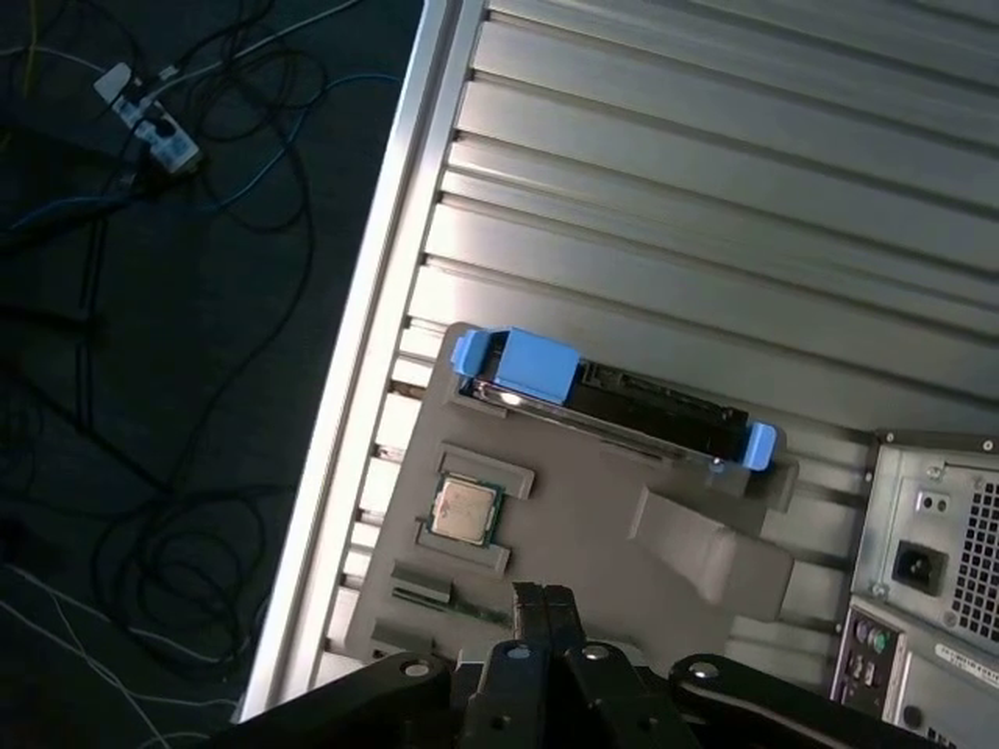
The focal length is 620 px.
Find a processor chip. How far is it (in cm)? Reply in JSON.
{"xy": [465, 503], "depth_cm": 35.1}
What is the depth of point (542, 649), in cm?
11.2
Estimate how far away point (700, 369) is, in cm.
37.9
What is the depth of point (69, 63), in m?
1.168
